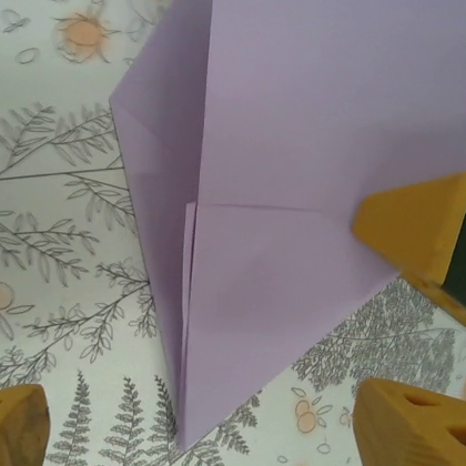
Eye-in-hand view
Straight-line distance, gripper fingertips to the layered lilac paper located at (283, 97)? approx. 101 millimeters
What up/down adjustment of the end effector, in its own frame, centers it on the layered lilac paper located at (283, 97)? up 53 millimeters
